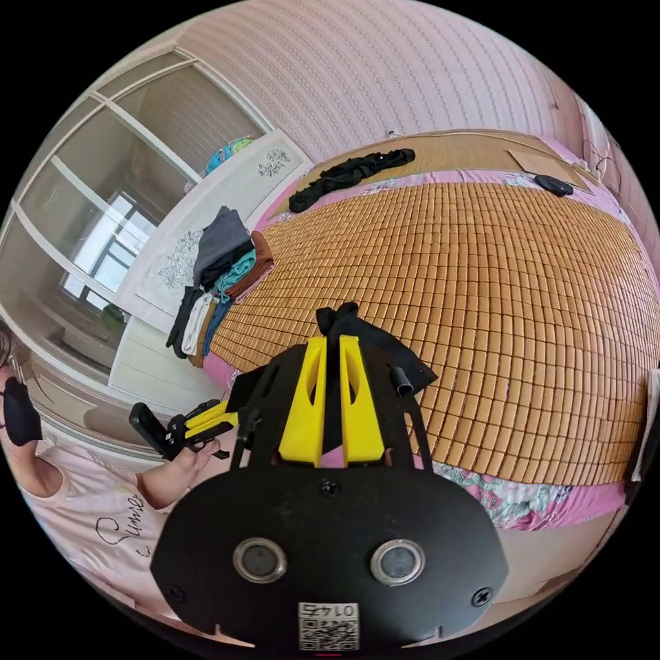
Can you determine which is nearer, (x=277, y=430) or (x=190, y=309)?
(x=277, y=430)

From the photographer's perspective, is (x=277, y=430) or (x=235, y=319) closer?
(x=277, y=430)

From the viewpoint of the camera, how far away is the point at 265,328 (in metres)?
0.614

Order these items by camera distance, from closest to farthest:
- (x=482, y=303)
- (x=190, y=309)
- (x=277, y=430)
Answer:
(x=277, y=430)
(x=482, y=303)
(x=190, y=309)

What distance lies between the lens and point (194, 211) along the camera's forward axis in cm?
87.1

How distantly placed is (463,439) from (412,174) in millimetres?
970

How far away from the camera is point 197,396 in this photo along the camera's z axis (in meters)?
1.202

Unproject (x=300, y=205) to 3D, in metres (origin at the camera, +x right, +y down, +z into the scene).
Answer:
(-0.174, -0.743, 0.938)

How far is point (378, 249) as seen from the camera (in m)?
0.516

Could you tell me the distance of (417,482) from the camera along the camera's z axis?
0.141 feet

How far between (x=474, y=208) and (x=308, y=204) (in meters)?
0.839

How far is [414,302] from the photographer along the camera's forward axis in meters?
0.392

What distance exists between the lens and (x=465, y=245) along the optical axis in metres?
0.378

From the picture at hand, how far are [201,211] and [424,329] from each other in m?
1.391

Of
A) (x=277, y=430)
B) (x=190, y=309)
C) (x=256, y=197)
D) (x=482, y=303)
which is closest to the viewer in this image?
(x=277, y=430)

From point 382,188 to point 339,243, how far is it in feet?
1.265

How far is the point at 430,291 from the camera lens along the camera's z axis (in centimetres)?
38.4

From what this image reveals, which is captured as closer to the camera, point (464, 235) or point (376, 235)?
point (464, 235)

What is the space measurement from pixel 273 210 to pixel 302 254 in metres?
0.848

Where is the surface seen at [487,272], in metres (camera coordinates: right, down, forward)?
(0.345, -0.140, 0.326)

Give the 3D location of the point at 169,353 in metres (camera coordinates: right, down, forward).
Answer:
(-1.062, 0.112, 0.999)

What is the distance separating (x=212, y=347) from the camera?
78.3 cm

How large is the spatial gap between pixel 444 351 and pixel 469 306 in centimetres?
11.1
